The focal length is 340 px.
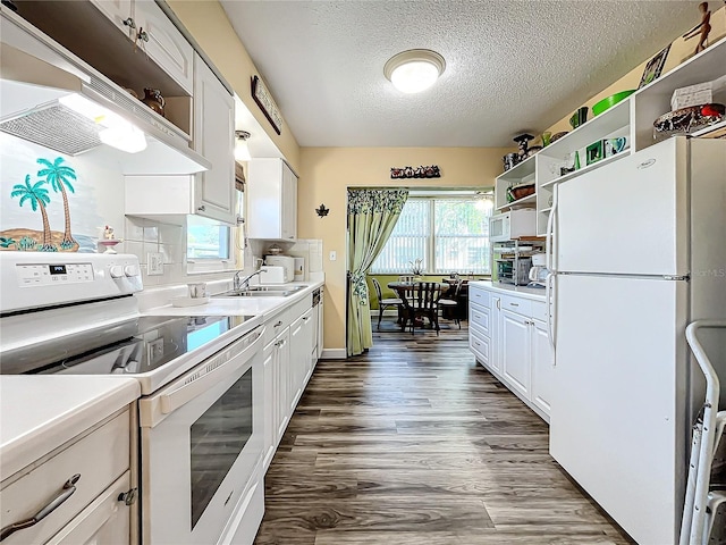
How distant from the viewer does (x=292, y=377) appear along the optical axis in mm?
2264

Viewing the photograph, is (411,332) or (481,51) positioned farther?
(411,332)

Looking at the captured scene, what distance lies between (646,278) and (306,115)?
2.86m

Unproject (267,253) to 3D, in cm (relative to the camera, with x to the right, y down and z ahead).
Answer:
(-106, -21, 378)

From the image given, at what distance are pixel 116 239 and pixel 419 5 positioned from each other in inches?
74.5

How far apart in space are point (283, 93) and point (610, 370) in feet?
9.31

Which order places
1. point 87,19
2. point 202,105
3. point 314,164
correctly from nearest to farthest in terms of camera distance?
1. point 87,19
2. point 202,105
3. point 314,164

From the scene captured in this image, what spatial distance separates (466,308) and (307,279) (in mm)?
3963

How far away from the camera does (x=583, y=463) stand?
164 cm

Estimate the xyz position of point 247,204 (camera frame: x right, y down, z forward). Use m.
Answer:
(-1.09, -0.64, 3.24)

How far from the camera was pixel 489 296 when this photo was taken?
3.38 meters

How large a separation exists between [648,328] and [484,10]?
1772 mm

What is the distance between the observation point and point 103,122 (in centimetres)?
103

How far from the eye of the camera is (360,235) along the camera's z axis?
4.44 metres

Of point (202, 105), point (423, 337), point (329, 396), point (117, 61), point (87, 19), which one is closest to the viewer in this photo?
point (87, 19)

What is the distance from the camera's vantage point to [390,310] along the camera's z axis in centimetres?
766

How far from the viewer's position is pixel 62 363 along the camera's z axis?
79 centimetres

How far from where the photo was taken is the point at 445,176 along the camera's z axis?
406 centimetres

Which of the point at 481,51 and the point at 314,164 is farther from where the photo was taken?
the point at 314,164

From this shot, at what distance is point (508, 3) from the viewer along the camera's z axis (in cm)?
181

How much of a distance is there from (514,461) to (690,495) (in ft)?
3.14

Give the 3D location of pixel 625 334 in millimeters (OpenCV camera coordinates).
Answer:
(1071, 252, 1398)
